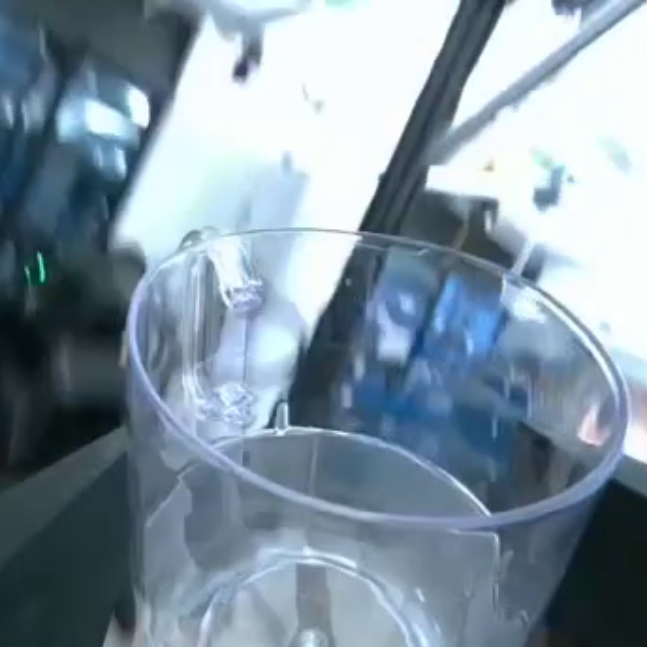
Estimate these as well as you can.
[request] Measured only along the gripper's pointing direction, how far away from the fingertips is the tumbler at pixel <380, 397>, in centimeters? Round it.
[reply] approx. 2 cm
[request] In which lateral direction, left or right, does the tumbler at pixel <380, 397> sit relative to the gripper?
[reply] right
